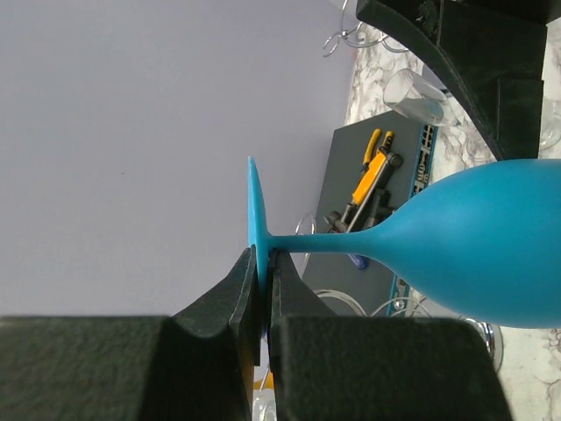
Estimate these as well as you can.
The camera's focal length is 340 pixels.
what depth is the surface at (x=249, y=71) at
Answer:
816mm
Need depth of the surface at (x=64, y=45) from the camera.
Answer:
628mm
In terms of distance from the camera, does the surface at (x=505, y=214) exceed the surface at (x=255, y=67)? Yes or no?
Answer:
no
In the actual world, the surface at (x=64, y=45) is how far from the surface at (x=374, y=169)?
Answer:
631mm
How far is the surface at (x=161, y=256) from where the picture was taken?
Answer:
701mm
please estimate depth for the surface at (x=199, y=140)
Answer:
750mm
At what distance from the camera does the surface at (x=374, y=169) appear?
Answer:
685mm
